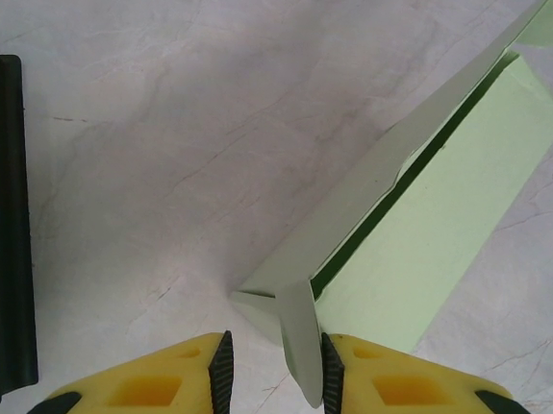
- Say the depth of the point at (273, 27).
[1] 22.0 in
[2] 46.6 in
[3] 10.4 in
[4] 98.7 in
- [3] 10.4 in
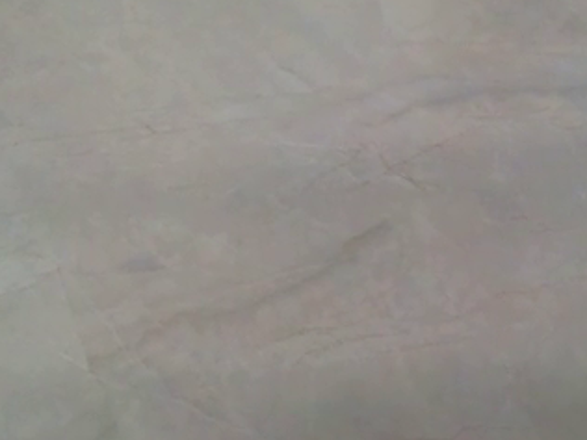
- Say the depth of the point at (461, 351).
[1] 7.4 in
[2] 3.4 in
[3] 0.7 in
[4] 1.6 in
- [1] 7.4 in
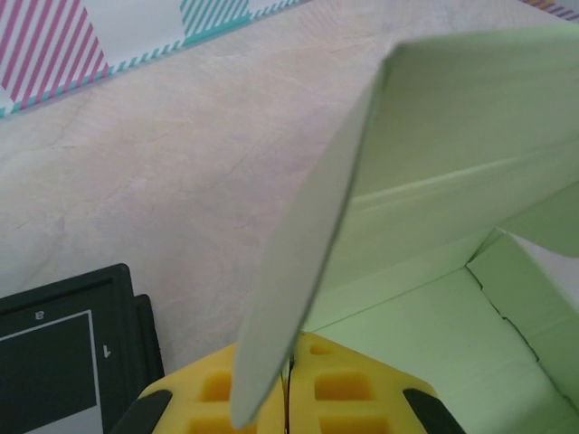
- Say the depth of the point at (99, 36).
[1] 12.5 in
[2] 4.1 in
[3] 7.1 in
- [1] 12.5 in
